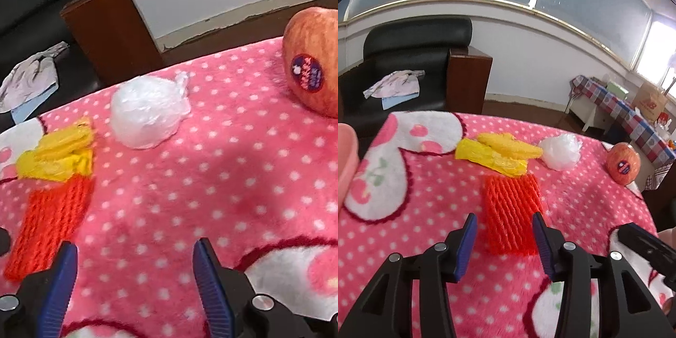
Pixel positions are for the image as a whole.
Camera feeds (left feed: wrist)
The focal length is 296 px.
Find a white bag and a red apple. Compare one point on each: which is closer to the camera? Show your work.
White bag: at (147, 113), depth ≈ 21.8 cm
Red apple: at (331, 65), depth ≈ 14.6 cm
Depths: 14.6 < 21.8
Answer: red apple
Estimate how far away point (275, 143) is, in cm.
19.3
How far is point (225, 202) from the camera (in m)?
0.18
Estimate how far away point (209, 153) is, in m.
0.22
